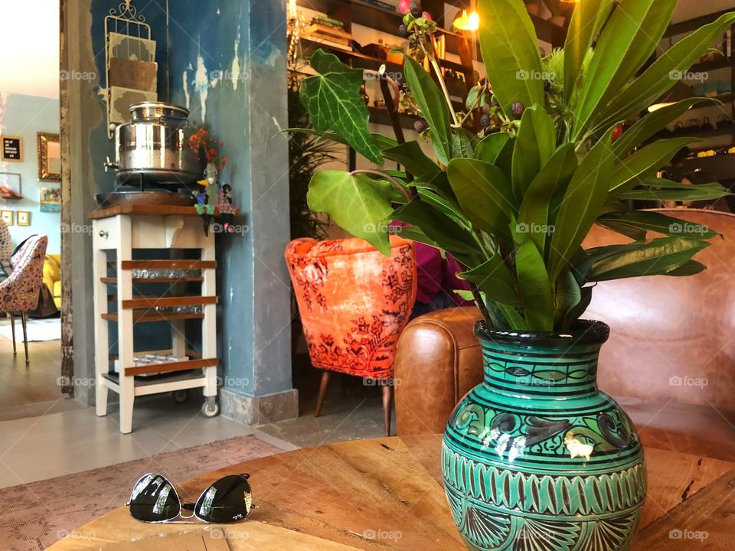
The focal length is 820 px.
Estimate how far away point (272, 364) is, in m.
3.233
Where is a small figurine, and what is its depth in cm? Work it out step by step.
Location: (204, 204)
Edge pixels: (200, 180), (208, 236)
Span in the image = √((208 - 200)² + (236 - 180)²) = 57 px
Real span ≈ 21.7 cm
Depth = focal length × real span / span in the image = 820 × 21.7 / 57 = 312.2 cm
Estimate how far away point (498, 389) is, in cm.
139.0
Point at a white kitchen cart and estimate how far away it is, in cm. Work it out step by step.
Location: (152, 308)
Edge pixels: (131, 429), (148, 204)
Span in the image = √((148 - 131)² + (429 - 204)²) = 226 px
Real span ≈ 87.5 cm
Depth = focal length × real span / span in the image = 820 × 87.5 / 226 = 317.5 cm
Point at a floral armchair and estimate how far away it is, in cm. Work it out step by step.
Location: (353, 308)
Edge pixels: (342, 240), (387, 435)
Span in the image = √((387 - 342)² + (435 - 240)²) = 200 px
Real span ≈ 73.0 cm
Depth = focal length × real span / span in the image = 820 × 73.0 / 200 = 299.3 cm
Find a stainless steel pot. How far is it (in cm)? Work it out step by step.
Location: (155, 147)
Edge pixels: (130, 107), (182, 185)
Span in the image = √((182 - 130)² + (185 - 107)²) = 94 px
Real span ≈ 36.5 cm
Depth = focal length × real span / span in the image = 820 × 36.5 / 94 = 318.4 cm
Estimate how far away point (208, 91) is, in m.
3.422
